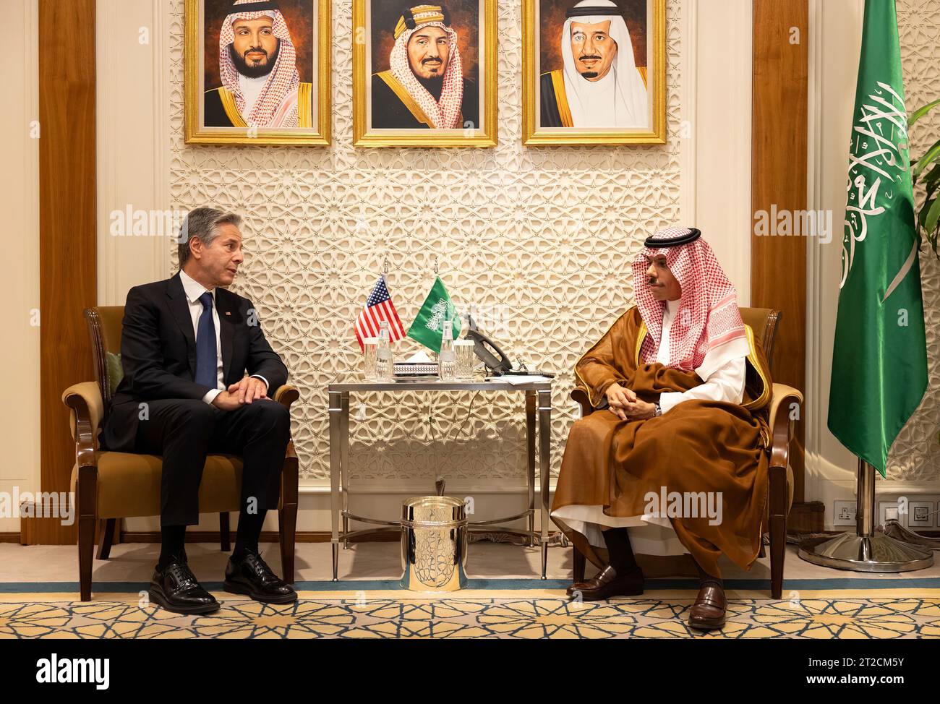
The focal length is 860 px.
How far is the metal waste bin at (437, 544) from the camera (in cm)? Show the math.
Edge pixels: (433, 495), (433, 591)
Real span ≈ 36.9 cm
Span in the image = 591 − 495 = 96 px
Distance from the camera = focal length × real span ÷ span in the image = 860 × 36.9 ÷ 96 = 330.6 cm
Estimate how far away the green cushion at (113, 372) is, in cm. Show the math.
Edge pixels: (108, 351), (111, 394)
Real span ≈ 18.2 cm
Span in the image = √((111 − 108)² + (394 − 351)²) = 43 px
Distance from the camera = focal length × real span ÷ span in the image = 860 × 18.2 ÷ 43 = 364.0 cm
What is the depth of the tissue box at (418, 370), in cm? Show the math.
Edge pixels: (393, 370), (437, 369)
Real span ≈ 18.7 cm
Span in the image = √((437 − 393)² + (370 − 369)²) = 44 px
Distance from the camera = focal length × real span ÷ span in the image = 860 × 18.7 ÷ 44 = 365.5 cm
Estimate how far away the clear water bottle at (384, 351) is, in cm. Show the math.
Edge pixels: (384, 321), (384, 381)
Real span ≈ 25.0 cm
Span in the image = 381 − 321 = 60 px
Distance from the camera = focal length × real span ÷ span in the image = 860 × 25.0 ÷ 60 = 358.3 cm
